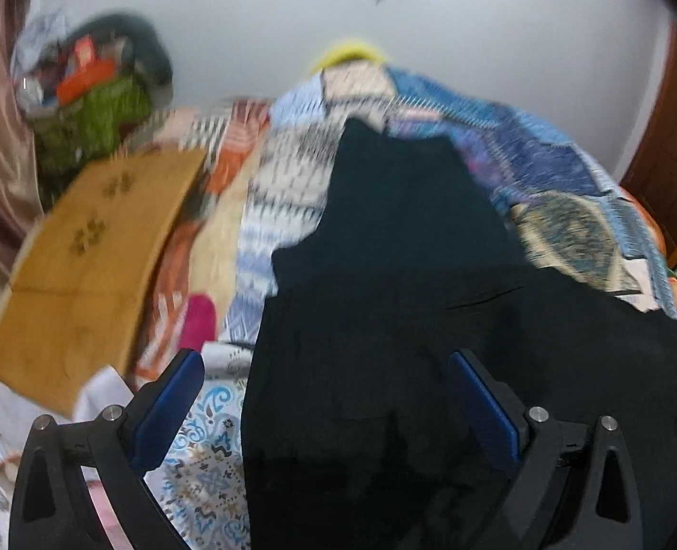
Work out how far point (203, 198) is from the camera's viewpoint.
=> Its depth is about 53.6 cm.
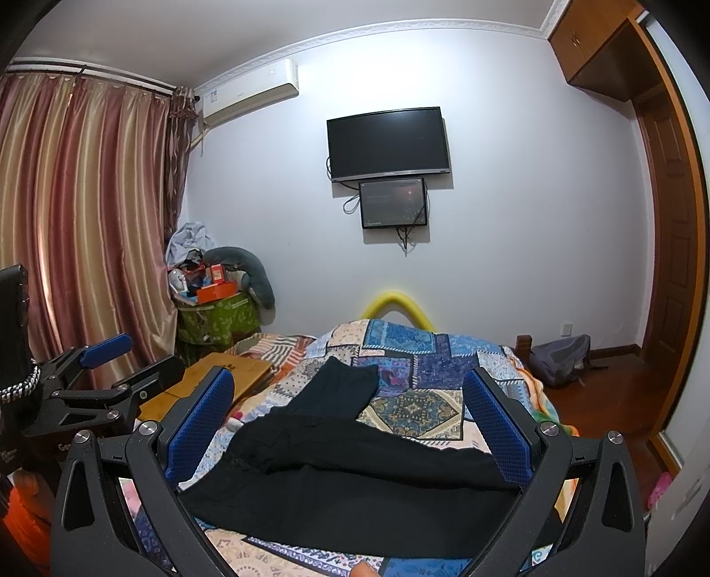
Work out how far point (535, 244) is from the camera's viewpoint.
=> Its depth is about 142.1 cm.
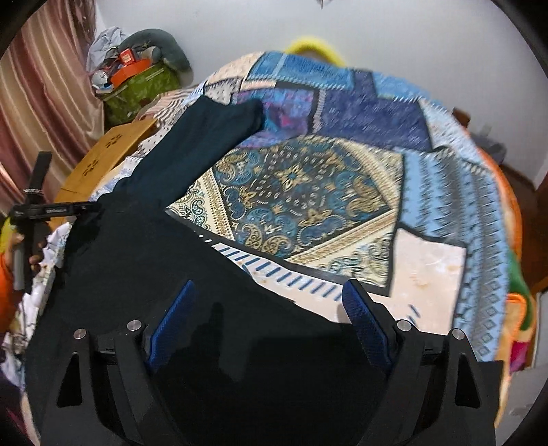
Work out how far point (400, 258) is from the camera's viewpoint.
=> Its depth is about 17.1 cm.
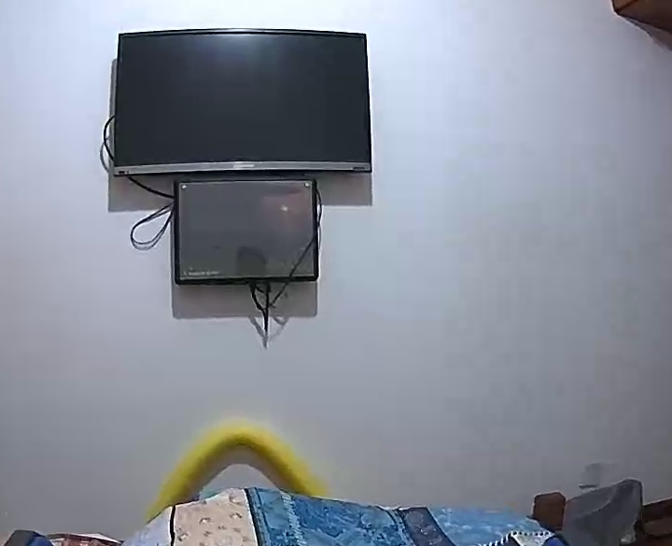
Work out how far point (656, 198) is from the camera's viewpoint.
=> Its depth is about 198.5 cm.
